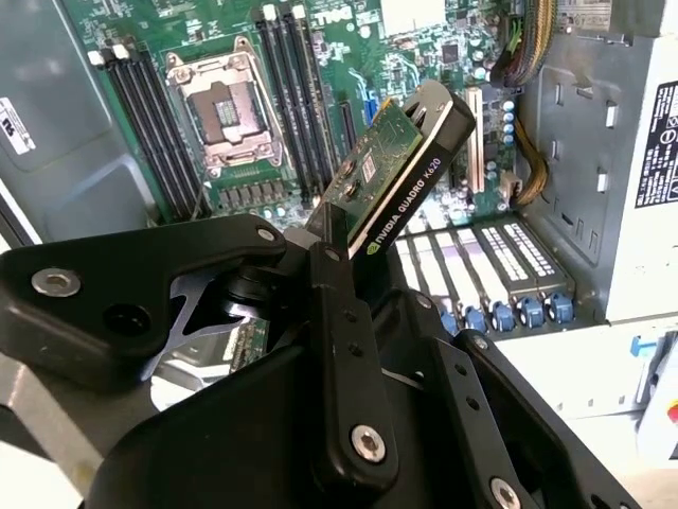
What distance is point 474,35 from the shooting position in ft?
1.024

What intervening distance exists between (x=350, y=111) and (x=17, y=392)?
0.313 meters

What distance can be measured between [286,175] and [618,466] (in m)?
0.657

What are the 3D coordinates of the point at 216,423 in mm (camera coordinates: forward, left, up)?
(66, 19, -27)

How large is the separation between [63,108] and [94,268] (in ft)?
0.905

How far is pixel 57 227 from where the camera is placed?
0.841 feet

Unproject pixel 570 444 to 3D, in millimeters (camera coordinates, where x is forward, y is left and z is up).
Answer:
(86, -48, -40)

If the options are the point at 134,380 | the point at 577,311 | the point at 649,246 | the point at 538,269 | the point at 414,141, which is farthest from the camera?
the point at 538,269

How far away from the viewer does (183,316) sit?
0.323 ft

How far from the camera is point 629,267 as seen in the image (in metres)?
0.247

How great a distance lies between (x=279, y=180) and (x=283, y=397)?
1.009ft

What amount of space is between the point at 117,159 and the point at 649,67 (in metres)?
0.357

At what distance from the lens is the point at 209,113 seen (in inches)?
13.35

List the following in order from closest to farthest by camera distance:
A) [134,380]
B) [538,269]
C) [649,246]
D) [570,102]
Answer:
[134,380], [649,246], [570,102], [538,269]

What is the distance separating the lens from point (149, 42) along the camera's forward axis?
31.4 cm

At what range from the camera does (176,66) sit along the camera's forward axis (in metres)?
0.321

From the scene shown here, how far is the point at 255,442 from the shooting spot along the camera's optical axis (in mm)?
66

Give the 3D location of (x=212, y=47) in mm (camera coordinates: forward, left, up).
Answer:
(316, 95, 157)

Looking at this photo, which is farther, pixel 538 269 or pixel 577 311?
pixel 538 269

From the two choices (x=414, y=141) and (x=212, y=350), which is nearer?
(x=414, y=141)

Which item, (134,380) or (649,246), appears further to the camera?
(649,246)

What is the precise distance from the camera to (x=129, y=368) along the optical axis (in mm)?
66
